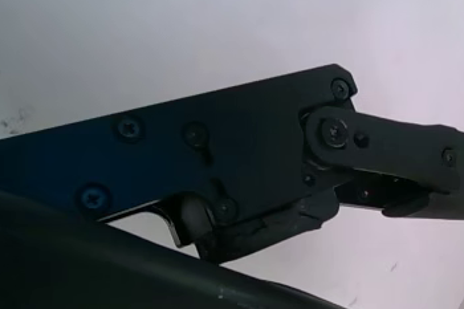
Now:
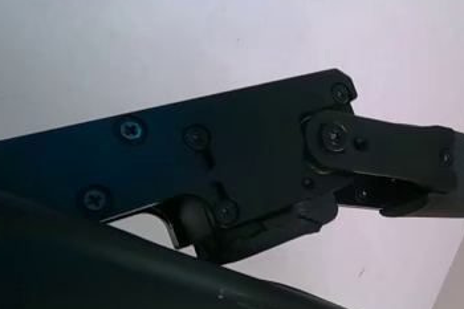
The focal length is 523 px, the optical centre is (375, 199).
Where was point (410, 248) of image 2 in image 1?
[444, 246]
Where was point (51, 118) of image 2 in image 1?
[97, 105]
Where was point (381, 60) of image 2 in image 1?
[436, 56]
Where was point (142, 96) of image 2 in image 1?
[190, 85]
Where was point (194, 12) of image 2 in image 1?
[249, 1]
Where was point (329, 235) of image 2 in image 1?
[364, 231]
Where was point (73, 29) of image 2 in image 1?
[126, 15]
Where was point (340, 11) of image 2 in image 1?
[399, 4]
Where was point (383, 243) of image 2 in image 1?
[418, 240]
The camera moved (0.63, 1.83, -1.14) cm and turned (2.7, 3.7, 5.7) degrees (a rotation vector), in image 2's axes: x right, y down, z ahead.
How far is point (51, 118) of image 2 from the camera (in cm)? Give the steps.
Match in image 1: (97, 105)
Lens distortion: too large to triangulate
Depth ≈ 22.9 cm
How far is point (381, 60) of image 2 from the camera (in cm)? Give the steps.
Match in image 1: (436, 56)
Lens distortion: small
Corrected for the turn = (436, 56) rotated by (-2.7, -3.7, -5.7) degrees = (388, 79)
Parallax in y = 79 - 60 = 19 px
Pixels from centre = 79 - 199 = -120 px
Depth = (focal length · move down - pixels from centre · move ahead) / parallax = (523 · 1.83 - (-120) · (-1.14)) / 19 = (957.09 - 136.8) / 19 = 820.29 / 19 = 43.2 cm
